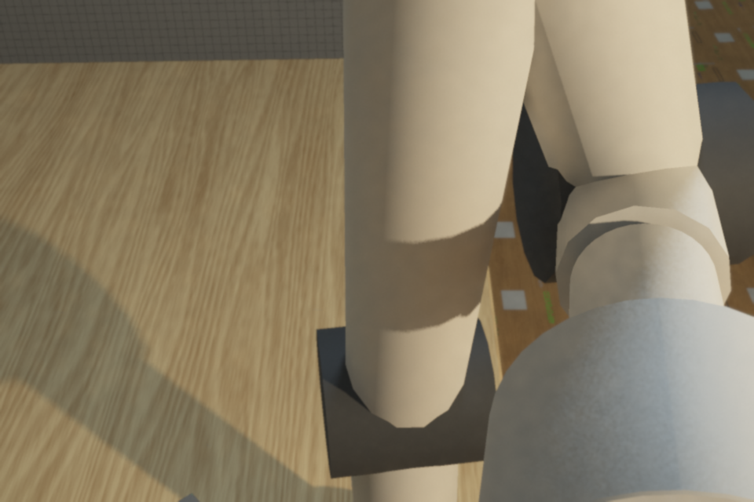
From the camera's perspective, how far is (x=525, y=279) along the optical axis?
193.2cm

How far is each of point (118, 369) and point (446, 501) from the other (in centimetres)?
31.8

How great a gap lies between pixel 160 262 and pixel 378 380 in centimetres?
45.1

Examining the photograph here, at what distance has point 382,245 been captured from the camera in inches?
12.32

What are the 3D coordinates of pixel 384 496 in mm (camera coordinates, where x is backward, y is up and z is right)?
(-454, -110, 3)

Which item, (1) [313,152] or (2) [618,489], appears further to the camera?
(1) [313,152]

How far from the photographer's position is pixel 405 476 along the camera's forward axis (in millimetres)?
444

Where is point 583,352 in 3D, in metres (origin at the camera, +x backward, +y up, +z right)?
(-0.210, -0.021, 0.043)

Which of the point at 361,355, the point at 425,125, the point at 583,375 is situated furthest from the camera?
the point at 361,355

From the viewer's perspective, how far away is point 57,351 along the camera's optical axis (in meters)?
0.72

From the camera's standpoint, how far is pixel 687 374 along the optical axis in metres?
0.19

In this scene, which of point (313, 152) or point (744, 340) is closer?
point (744, 340)

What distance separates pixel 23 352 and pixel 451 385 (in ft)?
1.40

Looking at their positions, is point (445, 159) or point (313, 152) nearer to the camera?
point (445, 159)

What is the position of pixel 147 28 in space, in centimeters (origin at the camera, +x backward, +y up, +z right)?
(-108.1, 23.8, -24.6)

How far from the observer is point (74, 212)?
0.86 meters

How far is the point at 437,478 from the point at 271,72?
2.304 ft

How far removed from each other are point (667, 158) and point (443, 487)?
0.698 ft

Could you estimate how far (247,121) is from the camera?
987 mm

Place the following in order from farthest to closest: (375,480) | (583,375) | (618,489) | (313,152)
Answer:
1. (313,152)
2. (375,480)
3. (583,375)
4. (618,489)

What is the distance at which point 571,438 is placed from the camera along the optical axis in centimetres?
18.9

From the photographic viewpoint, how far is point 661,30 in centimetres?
26.0

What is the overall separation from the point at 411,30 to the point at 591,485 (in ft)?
0.37
